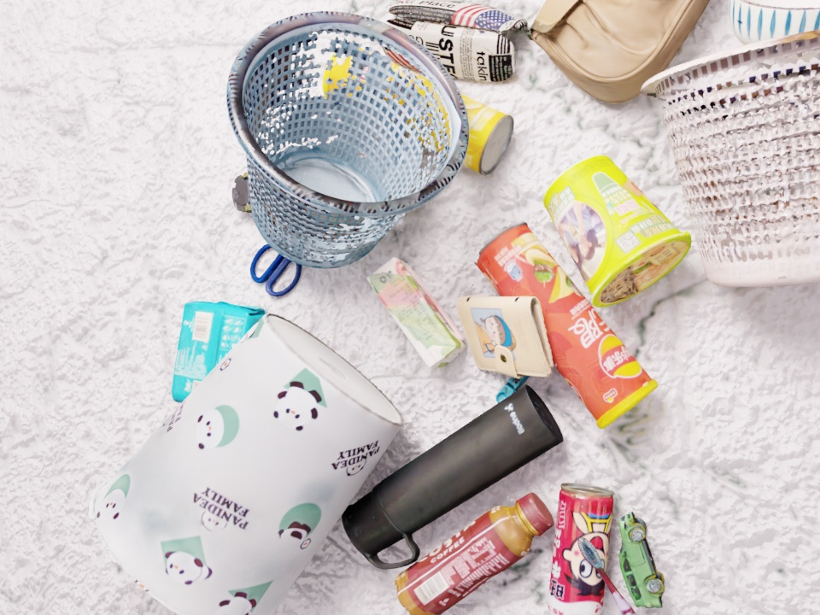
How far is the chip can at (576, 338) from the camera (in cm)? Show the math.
Edges: (500, 234), (631, 408)
True span across the line of sight: about 22.1 cm
Span in the image = sqrt((631 - 500)^2 + (408 - 234)^2) = 218 px
Focal length: about 780 px
Distance from the camera = focal length * true span / span in the image = 780 * 22.1 / 218 = 79.1 cm
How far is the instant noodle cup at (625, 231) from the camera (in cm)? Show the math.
Edges: (585, 159), (648, 287)
True span across the line of sight: about 14.1 cm
Span in the image = sqrt((648 - 585)^2 + (287 - 159)^2) = 143 px
Distance from the camera = focal length * true span / span in the image = 780 * 14.1 / 143 = 76.9 cm
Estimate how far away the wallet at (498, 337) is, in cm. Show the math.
Edges: (458, 299), (549, 374)
True span across the line of sight: about 12.0 cm
Span in the image = sqrt((549 - 458)^2 + (374 - 299)^2) = 118 px
Distance from the camera = focal length * true span / span in the image = 780 * 12.0 / 118 = 79.3 cm
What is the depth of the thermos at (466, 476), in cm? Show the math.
Edges: (358, 551), (545, 405)
True span across the line of sight: about 24.7 cm
Span in the image = sqrt((545 - 358)^2 + (551 - 405)^2) = 237 px
Distance from the camera = focal length * true span / span in the image = 780 * 24.7 / 237 = 81.3 cm
